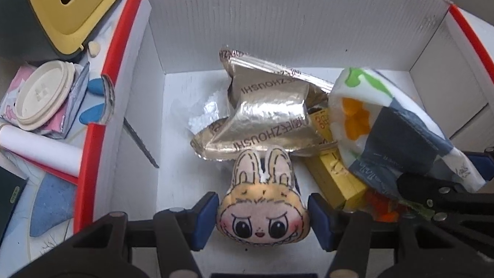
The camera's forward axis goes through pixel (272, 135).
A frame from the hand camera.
Please provide the camera-relative position of the peach-coloured plush rabbit-face charm as an (x, y, z) triple in cm, using the convention x right, y down, z forward. (-0.2, 3.7, 13.2)
How is the silver foil packet positioned relative to the camera? Give its x, y, z in cm, where the axes are x right, y down, z forward. (0.4, -2.3, 17.0)
How many cm is the round lid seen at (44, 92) from the camera along each axis? The axes are x right, y down, z forward; give signed x, y, z. (-22.0, -4.2, 20.3)
